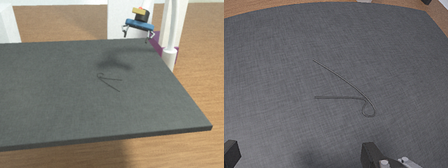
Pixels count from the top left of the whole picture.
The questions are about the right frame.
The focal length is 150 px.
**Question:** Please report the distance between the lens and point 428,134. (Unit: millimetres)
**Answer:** About 357 mm from the camera.

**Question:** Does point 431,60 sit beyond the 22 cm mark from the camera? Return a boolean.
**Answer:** true

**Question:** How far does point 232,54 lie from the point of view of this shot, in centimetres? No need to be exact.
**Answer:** 32 cm, roughly.

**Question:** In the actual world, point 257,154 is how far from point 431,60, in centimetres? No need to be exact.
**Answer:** About 63 cm.

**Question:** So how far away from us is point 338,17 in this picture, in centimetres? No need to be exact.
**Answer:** 48 cm from the camera.

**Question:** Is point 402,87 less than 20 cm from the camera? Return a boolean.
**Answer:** false

